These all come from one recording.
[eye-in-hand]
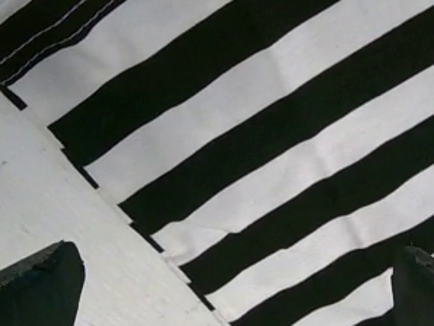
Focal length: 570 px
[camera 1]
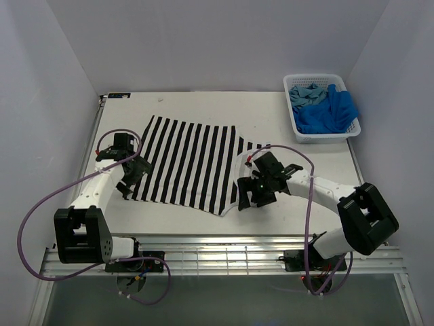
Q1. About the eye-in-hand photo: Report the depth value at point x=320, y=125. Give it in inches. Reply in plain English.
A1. Around 8.2 in.

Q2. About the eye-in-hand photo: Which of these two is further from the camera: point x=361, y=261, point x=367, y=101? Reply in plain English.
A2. That's point x=361, y=261.

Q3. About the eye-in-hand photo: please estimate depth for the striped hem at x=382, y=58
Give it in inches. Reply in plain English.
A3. Depth: 7.8 in.

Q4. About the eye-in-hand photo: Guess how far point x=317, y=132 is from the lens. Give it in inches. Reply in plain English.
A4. The depth is 8.3 in.

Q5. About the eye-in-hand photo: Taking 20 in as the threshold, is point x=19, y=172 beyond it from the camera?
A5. no

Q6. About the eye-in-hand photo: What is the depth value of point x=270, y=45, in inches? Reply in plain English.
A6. About 7.7 in.

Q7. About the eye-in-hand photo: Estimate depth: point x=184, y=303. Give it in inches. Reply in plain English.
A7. The camera is 9.5 in from point x=184, y=303.

